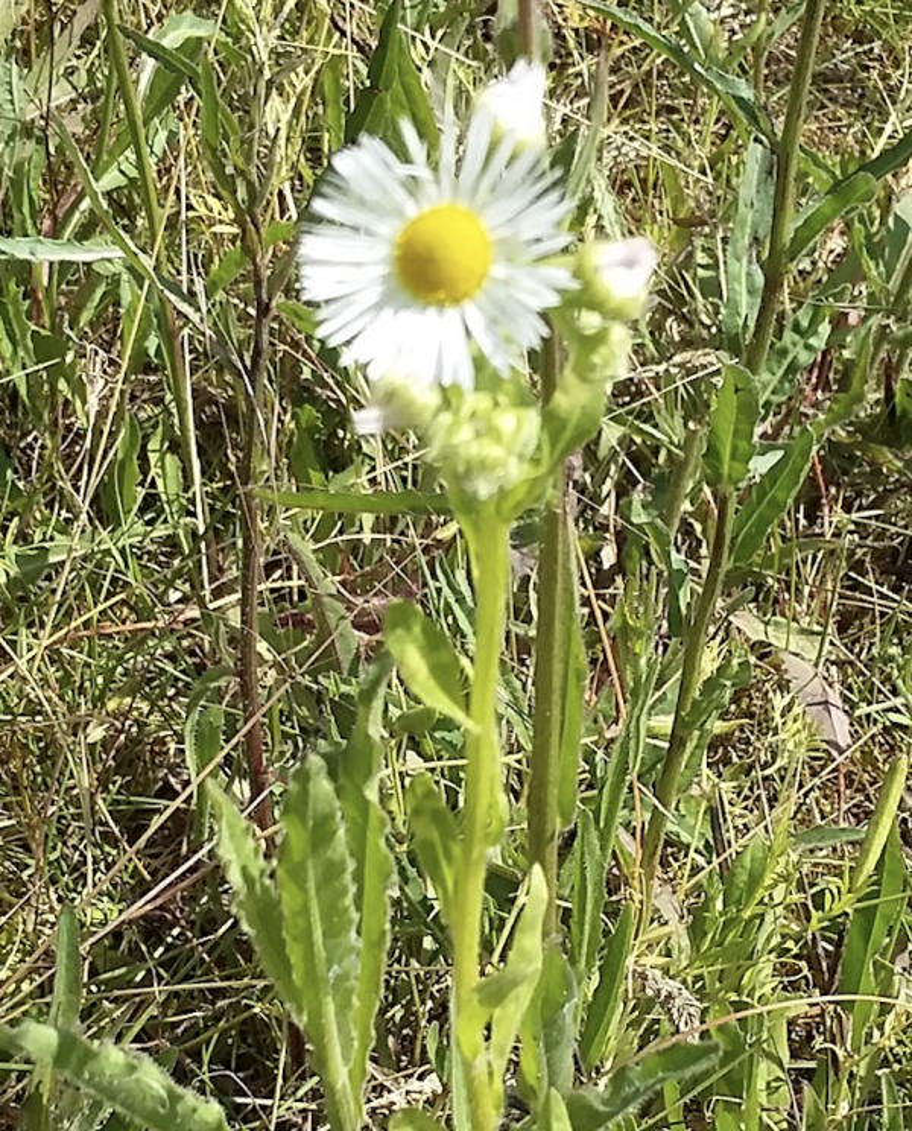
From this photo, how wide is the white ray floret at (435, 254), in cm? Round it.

2cm.

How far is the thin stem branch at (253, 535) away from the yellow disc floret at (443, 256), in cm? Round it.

9cm.

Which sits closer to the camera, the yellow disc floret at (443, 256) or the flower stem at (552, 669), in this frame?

The yellow disc floret.

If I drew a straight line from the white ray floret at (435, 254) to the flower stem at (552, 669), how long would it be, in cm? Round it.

6cm.

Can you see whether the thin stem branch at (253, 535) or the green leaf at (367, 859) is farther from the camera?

The thin stem branch.

